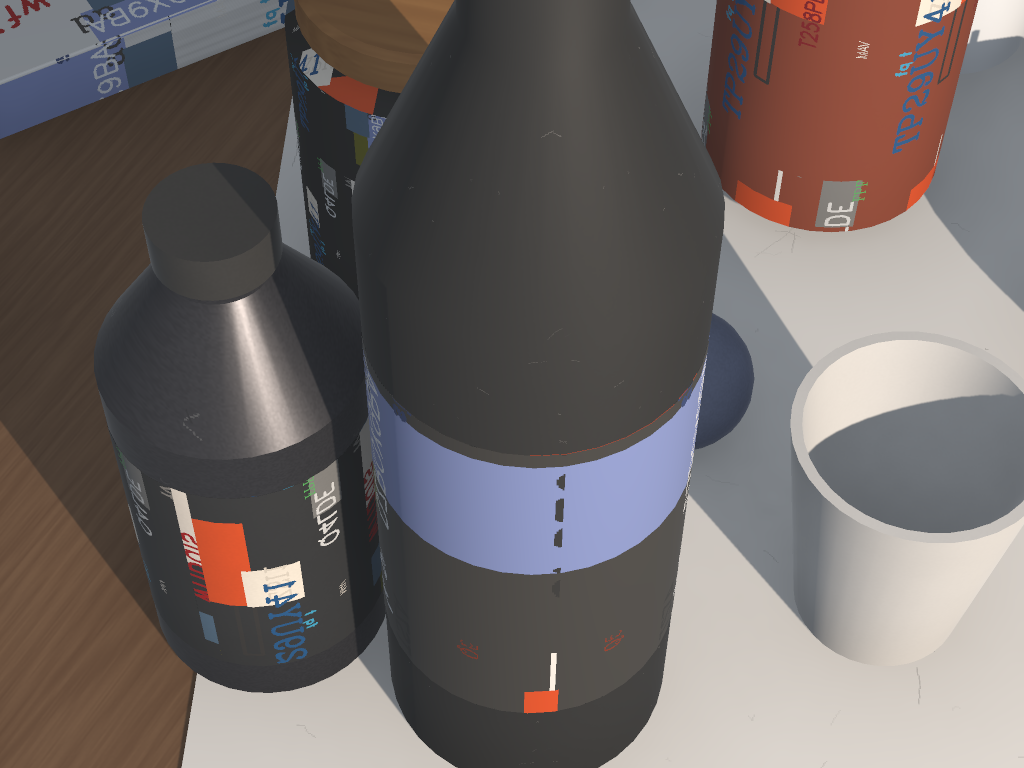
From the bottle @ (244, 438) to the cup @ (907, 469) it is 200 millimetres.
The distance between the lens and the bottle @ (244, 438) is 449 millimetres.
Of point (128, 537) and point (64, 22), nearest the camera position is point (128, 537).
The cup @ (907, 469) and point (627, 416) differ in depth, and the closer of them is point (627, 416).
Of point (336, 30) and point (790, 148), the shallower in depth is point (336, 30).
